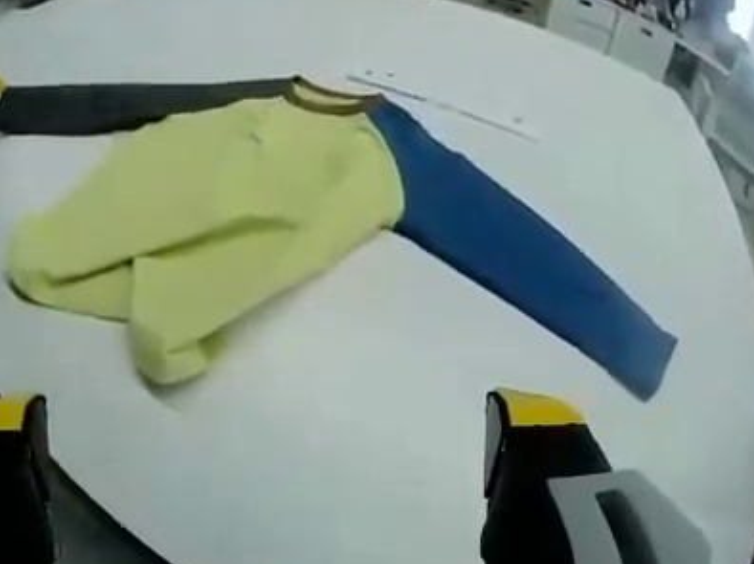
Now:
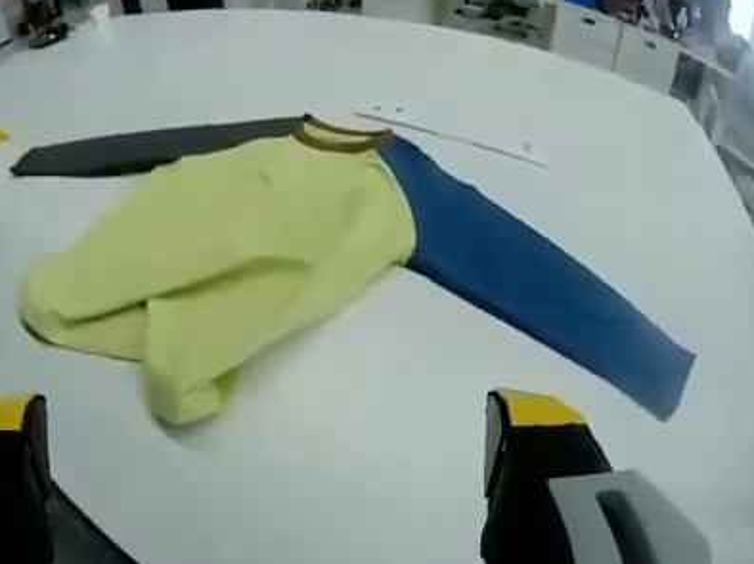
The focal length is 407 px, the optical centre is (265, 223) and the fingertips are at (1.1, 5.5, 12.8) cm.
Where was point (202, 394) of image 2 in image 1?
[188, 354]
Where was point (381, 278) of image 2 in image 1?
[369, 240]
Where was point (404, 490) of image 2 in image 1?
[391, 458]
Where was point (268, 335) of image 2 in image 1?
[255, 296]
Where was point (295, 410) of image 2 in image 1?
[282, 371]
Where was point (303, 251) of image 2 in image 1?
[291, 212]
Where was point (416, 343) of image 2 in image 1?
[402, 308]
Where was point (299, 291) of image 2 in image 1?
[286, 252]
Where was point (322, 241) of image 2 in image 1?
[310, 203]
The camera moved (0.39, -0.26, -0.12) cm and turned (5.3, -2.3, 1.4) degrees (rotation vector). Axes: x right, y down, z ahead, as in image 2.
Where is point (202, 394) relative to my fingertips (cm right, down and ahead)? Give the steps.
In image 1: (188, 354)
Lens distortion: small
Without the rotation = (188, 354) rotated by (-5.3, 2.3, -1.4) degrees = (206, 398)
Shift in x = 206 − 202 = 4 px, too small to triangulate
Depth by eye ≈ 25.6 cm
Right of the camera ≈ -4.2 cm
Down from the camera ≈ 11.6 cm
From the fingertips = (right, down, depth) − fingertips = (-4.2, 11.6, 25.6) − (1.1, 5.5, 12.8) = (-5.3, 6.1, 12.8) cm
Is that point where the fingertips would close? no
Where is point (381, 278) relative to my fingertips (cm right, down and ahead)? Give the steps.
In image 1: (369, 240)
Lens distortion: small
Without the rotation = (369, 240) rotated by (-5.3, 2.3, -1.4) degrees = (388, 276)
Shift in x = 388 − 381 = 7 px, too small to triangulate
Depth by eye ≈ 34.1 cm
Right of the camera ≈ 10.1 cm
Down from the camera ≈ 4.7 cm
From the fingertips = (right, down, depth) − fingertips = (10.1, 4.7, 34.1) − (1.1, 5.5, 12.8) = (9.0, -0.8, 21.3) cm
Is that point where the fingertips would close? no
